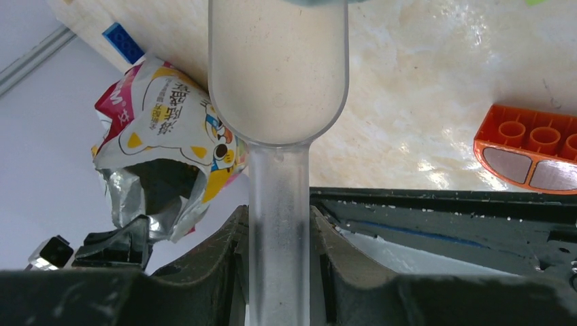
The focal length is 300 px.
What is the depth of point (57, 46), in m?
0.80
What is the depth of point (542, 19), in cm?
13.7
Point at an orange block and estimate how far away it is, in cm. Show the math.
Location: (525, 138)
Edge pixels: (522, 187), (533, 110)
Size in the image = sqrt((533 - 522)^2 + (187 - 110)^2) = 78 px
Actual size: about 4.8 cm
Distance from the camera = focal length * actual size / size in the image = 300 * 4.8 / 78 = 18.5 cm
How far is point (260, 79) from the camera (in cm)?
11.0
